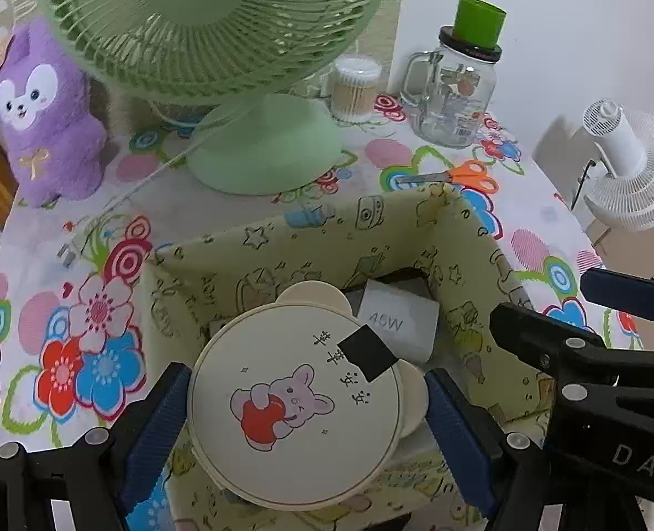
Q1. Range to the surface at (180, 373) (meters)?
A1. 0.100 meters

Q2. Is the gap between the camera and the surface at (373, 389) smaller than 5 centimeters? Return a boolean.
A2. False

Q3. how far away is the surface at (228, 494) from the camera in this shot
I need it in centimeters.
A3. 14.9 centimeters

